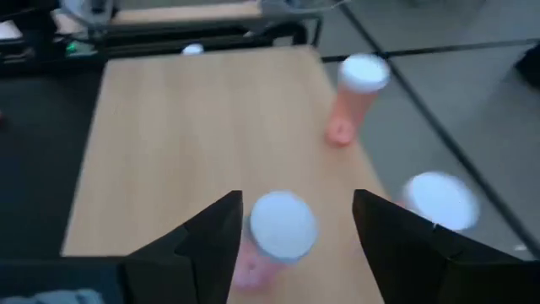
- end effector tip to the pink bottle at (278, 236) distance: 1.7cm.
